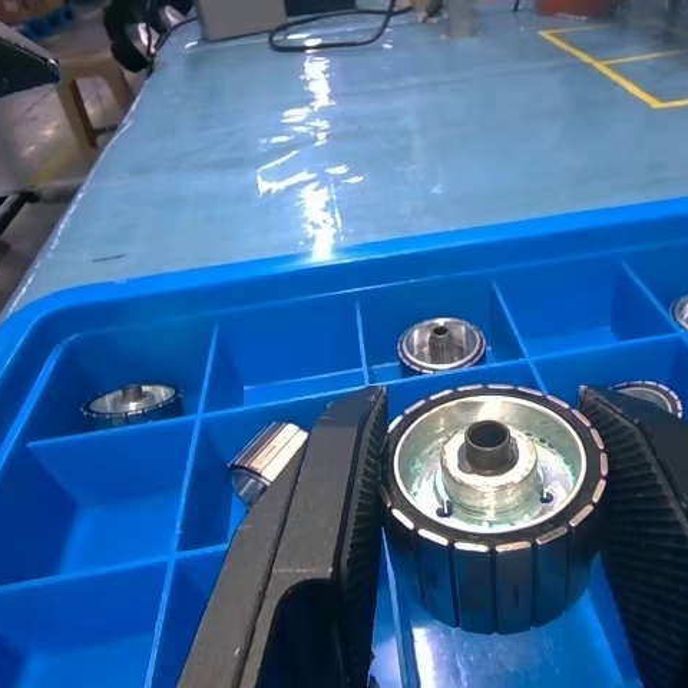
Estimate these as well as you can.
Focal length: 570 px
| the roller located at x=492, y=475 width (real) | 1.1 in |
